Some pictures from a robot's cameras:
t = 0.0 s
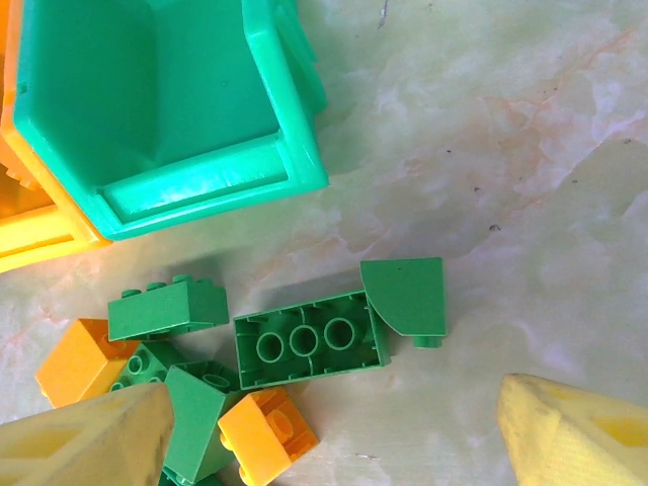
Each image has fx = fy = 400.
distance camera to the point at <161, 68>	25 cm
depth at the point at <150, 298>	19 cm
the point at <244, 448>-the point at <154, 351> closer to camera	the point at <244, 448>
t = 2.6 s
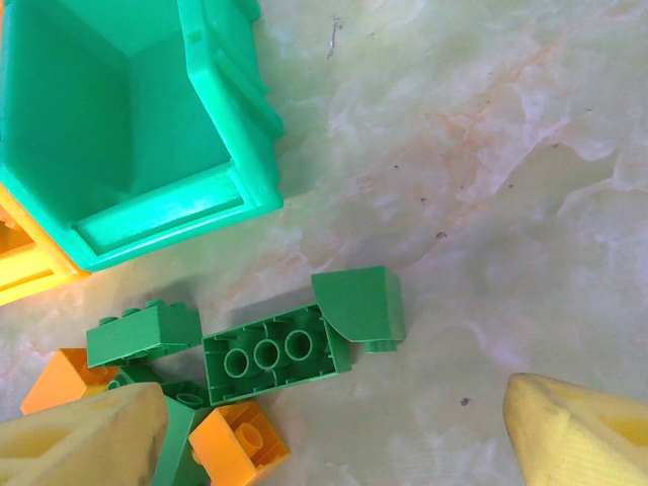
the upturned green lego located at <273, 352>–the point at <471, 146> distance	13 cm
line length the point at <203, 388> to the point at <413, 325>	11 cm
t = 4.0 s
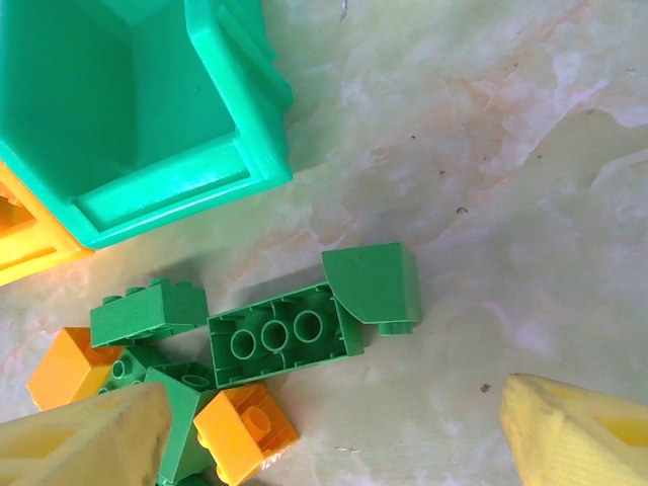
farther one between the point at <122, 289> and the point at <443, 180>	the point at <122, 289>
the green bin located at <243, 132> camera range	16 cm
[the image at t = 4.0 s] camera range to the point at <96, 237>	20 cm
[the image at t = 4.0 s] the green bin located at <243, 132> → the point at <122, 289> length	14 cm
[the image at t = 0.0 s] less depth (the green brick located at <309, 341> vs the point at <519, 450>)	the point at <519, 450>
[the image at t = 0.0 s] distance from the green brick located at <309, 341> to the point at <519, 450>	10 cm
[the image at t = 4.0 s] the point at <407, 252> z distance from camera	15 cm
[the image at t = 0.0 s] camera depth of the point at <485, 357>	16 cm
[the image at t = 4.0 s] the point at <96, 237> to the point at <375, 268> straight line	15 cm
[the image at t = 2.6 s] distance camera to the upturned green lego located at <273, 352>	18 cm
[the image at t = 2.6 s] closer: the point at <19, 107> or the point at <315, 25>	the point at <19, 107>
